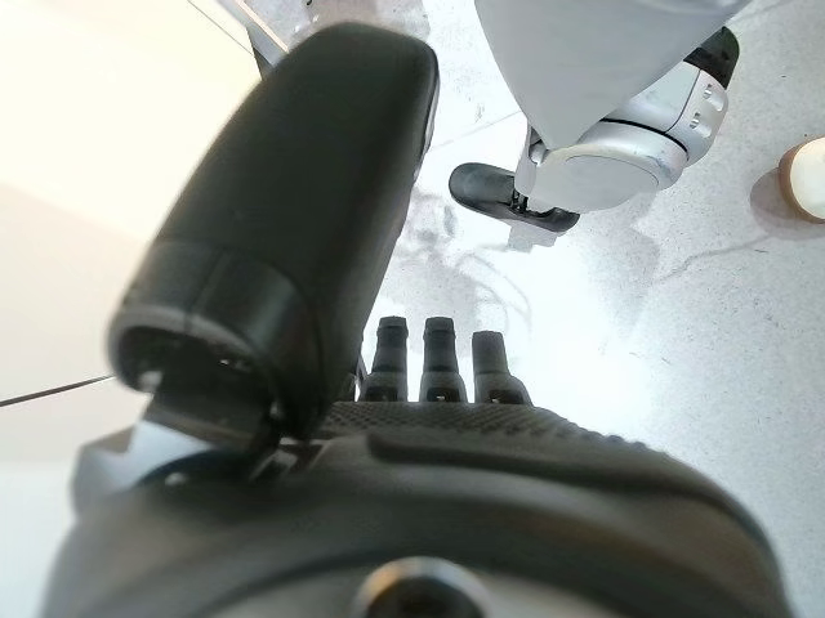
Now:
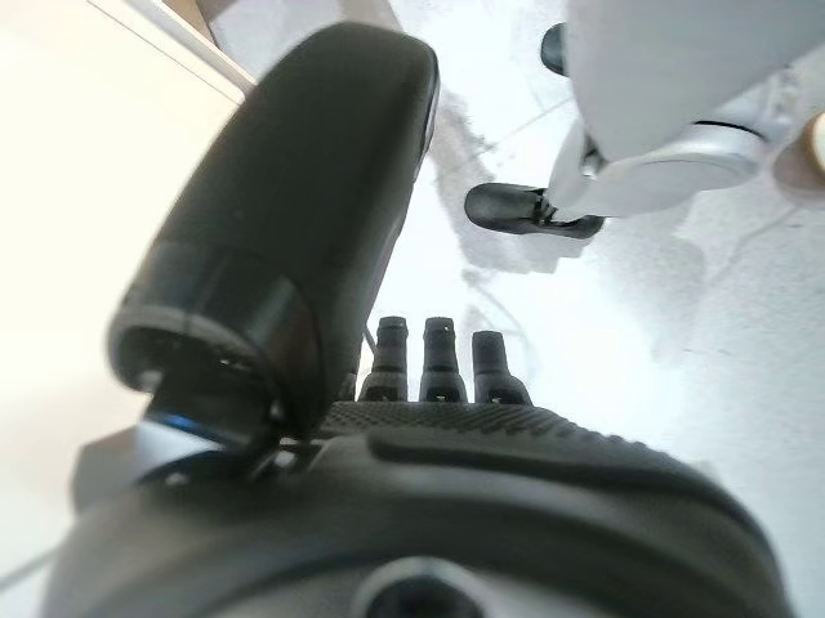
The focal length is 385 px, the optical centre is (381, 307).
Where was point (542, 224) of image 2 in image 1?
[517, 211]
